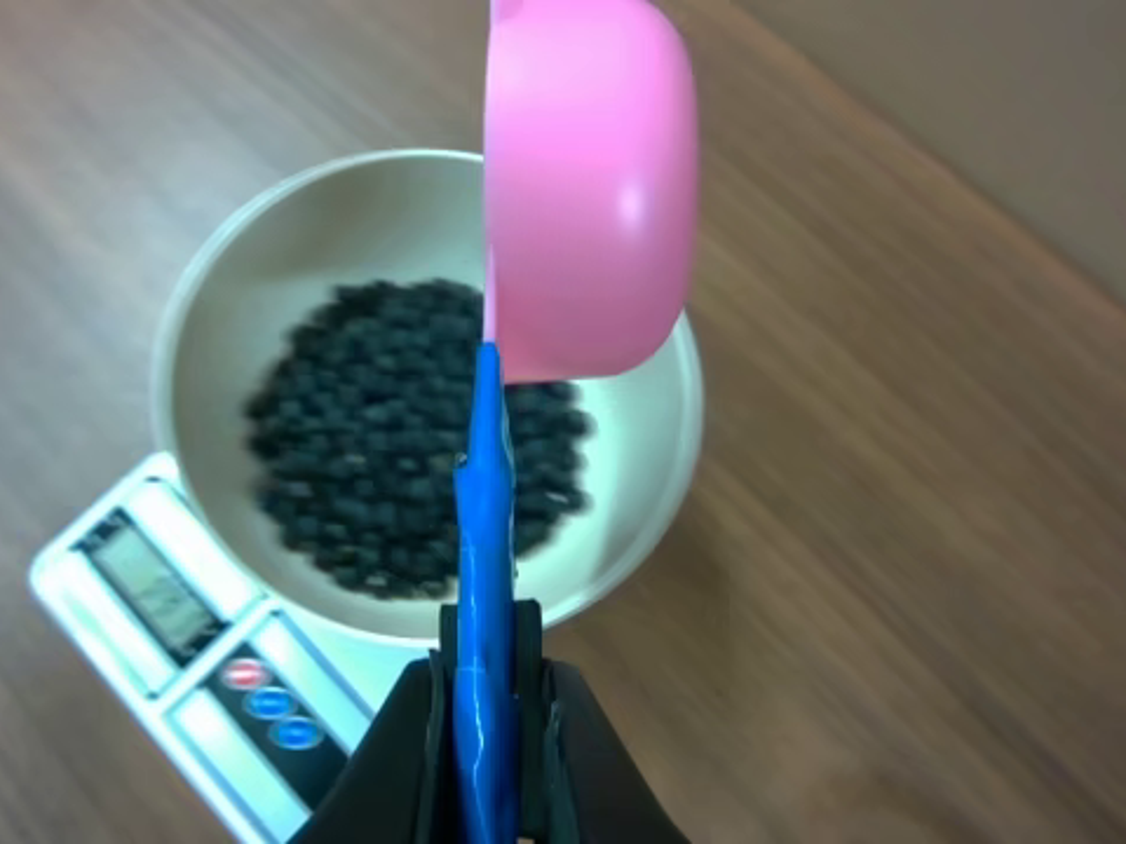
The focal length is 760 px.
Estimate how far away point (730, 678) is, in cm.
31.5
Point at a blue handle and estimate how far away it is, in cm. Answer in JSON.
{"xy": [486, 472], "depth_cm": 9.5}
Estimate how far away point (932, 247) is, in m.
0.401
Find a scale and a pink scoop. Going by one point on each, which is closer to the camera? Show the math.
Scale: at (252, 688), depth ≈ 27.9 cm
Pink scoop: at (589, 101), depth ≈ 12.0 cm
Depths: 12.0 < 27.9
Closer: pink scoop
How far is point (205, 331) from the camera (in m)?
0.248
